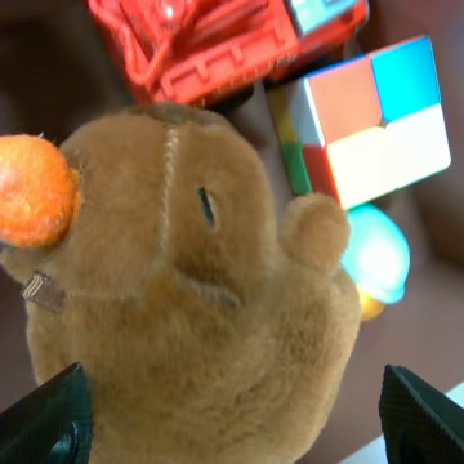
(1) For the TCP to reach the plush toy @ [191, 295], what translation is needed in the TCP frame, in cm?
Solution: left 1.1, up 1.9, forward 0.8
